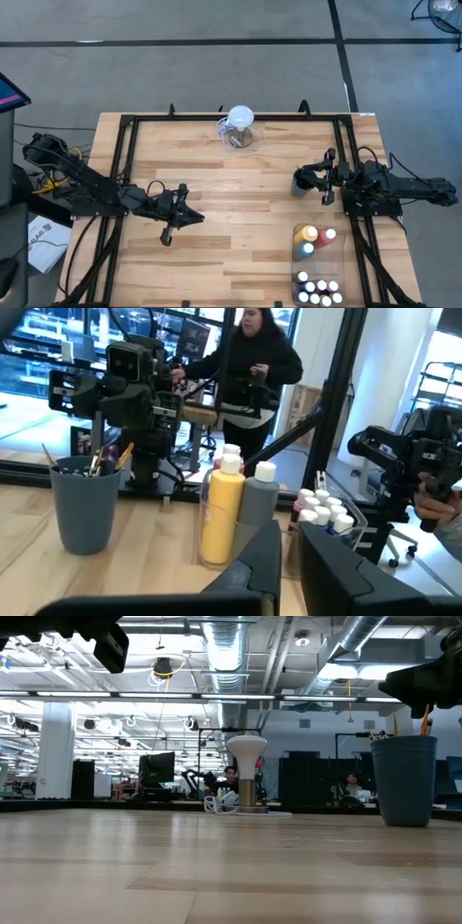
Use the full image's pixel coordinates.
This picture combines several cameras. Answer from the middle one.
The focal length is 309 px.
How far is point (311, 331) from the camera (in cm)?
426.4
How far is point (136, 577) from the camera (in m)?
0.409
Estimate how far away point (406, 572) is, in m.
2.185
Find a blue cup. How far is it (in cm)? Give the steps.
Location: (83, 513)
Opposite edges: (69, 552), (90, 457)
Size in pixels = √((90 − 69)² + (552 − 457)²) = 97 px
Actual size ≈ 13.7 cm
Distance = focal length × actual size ÷ size in pixels = 309 × 13.7 ÷ 97 = 43.6 cm
